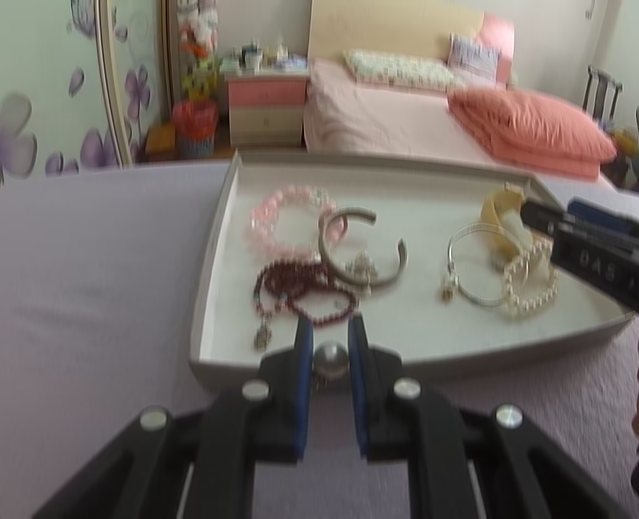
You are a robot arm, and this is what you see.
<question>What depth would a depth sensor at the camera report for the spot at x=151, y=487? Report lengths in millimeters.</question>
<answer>Its depth is about 47 mm.</answer>
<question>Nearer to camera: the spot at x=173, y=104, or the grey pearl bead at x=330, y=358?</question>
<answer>Closer: the grey pearl bead at x=330, y=358</answer>
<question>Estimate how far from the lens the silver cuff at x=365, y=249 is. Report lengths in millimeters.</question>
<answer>Roughly 254 mm from the viewpoint.</answer>
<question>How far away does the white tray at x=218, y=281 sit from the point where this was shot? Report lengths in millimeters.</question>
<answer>Estimated at 215 mm.</answer>
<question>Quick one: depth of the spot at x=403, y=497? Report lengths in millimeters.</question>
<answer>Looks like 132 mm.</answer>
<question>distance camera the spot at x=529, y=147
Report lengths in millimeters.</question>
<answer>Somewhere near 1042 mm.</answer>
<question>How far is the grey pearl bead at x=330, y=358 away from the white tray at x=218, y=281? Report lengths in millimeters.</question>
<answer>Somewhere around 126 mm.</answer>
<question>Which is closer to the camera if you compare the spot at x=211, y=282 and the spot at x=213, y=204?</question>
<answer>The spot at x=211, y=282.</answer>
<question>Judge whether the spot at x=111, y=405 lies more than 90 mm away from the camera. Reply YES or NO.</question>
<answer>YES.</answer>
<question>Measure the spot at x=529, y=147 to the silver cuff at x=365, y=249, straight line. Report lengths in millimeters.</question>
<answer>Estimated: 1179 mm.</answer>
